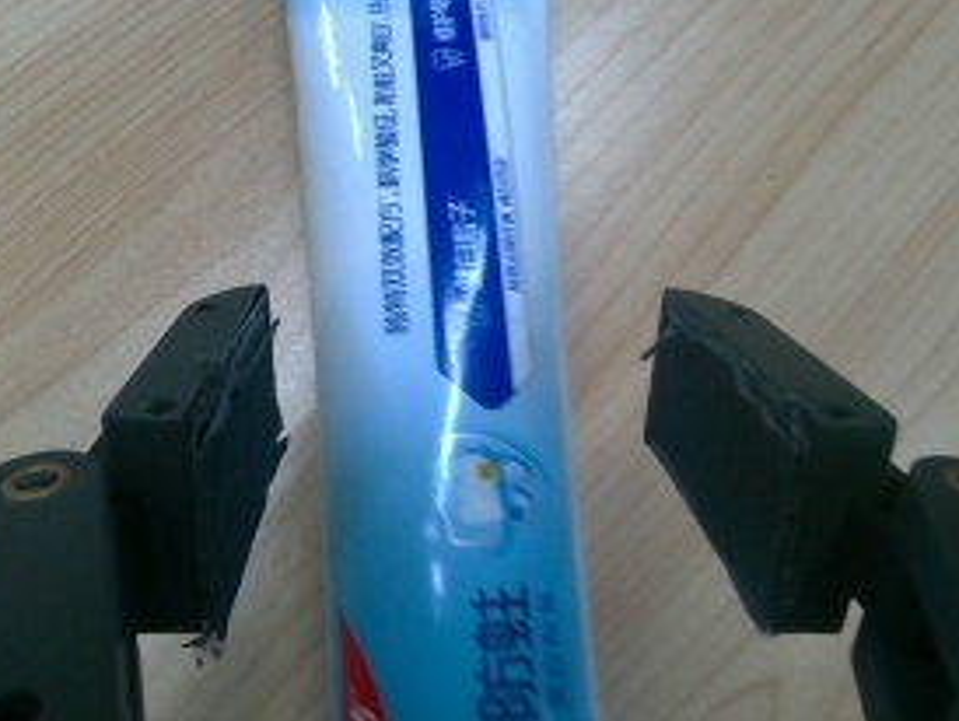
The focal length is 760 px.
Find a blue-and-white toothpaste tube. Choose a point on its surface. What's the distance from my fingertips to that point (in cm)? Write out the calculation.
Where the fingertips would meet: at (484, 370), depth ≈ 11.2 cm
Blue-and-white toothpaste tube: at (418, 12), depth ≈ 12.3 cm
Forward = object depth - fingertip depth = 12.3 - 11.2 = 1.1 cm
Right of the fingertips ≈ -1.0 cm
Down from the fingertips ≈ -5.8 cm
Distance = √(forward² + right² + down²) = √(1.1² + (-1.0)² + (-5.8)²) = 6.0 cm
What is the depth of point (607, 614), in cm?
13.2
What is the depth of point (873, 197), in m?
0.154
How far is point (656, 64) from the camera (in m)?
0.159
